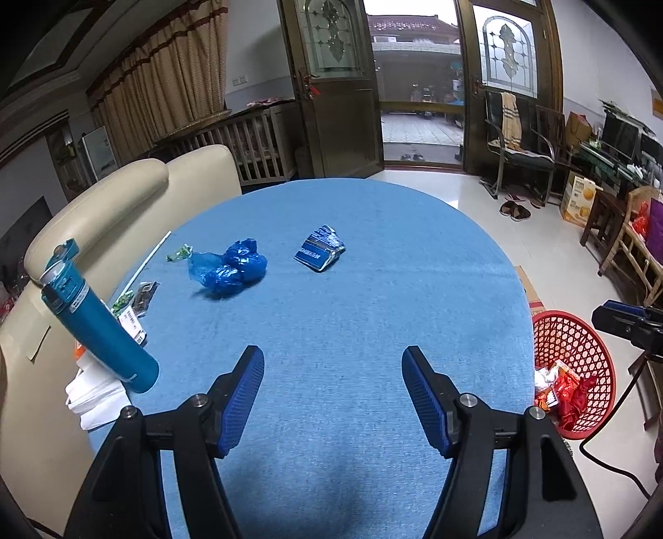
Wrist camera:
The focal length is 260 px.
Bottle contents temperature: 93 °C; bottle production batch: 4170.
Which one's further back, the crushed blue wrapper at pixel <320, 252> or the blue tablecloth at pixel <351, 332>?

crushed blue wrapper

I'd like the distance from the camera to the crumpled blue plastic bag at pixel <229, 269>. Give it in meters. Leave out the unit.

0.372

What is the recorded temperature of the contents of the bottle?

The recorded temperature of the bottle's contents is 93 °C.

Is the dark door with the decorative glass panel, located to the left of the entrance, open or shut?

The door is open.

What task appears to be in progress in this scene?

The robot appears to be clearing litter from the table.

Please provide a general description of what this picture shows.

Two black gripper arms extend over a round, cloth-covered table holding a bottle and some crumpled items, in a room with a cream leather seat, a waste basket and a doorway in the background.

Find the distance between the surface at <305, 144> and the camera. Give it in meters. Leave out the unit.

1.676

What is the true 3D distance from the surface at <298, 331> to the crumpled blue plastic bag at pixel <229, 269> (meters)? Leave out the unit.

0.149

